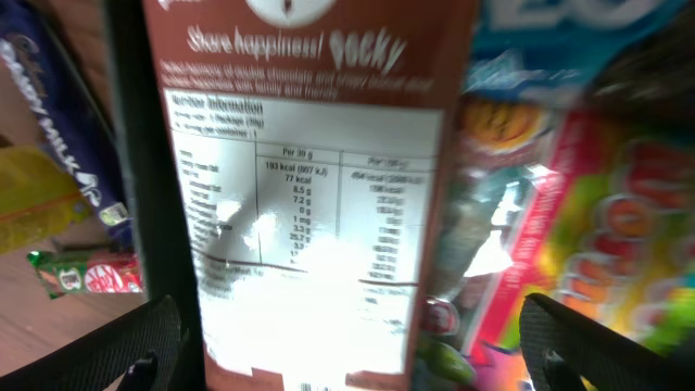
How far back from the lens is the surface at [346, 179]? Use centimeters. Around 8.8 centimetres.
What's the camera depth reading for the surface at [420, 174]? Use centimeters. 8.4 centimetres, roughly.
What is the distance between the surface at [646, 161] and the surface at [287, 70], measured point to point? Use centimeters. Somewhere around 9.7 centimetres.
depth from camera for the surface at [55, 179]
Use centimeters. Estimated at 20.5 centimetres.
Estimate the true distance between the surface at [530, 222] and the surface at [55, 179]. Use centimeters. The distance is about 24.7 centimetres.
